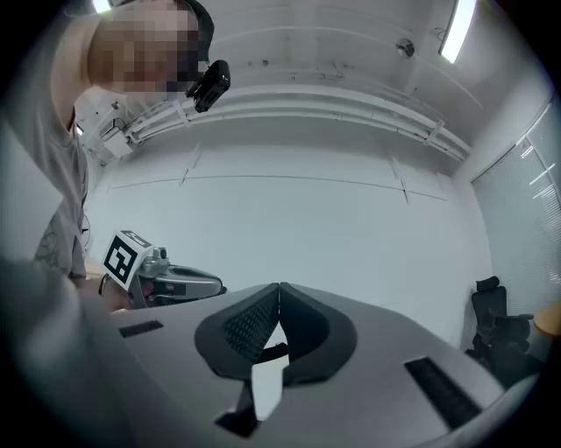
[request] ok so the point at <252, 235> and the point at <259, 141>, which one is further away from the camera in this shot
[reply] the point at <259, 141>
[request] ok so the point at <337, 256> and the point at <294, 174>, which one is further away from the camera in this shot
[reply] the point at <294, 174>
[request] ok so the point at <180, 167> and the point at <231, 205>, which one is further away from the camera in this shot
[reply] the point at <180, 167>
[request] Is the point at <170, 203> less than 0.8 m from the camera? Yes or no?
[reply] no
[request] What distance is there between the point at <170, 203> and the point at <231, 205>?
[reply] 0.680 m
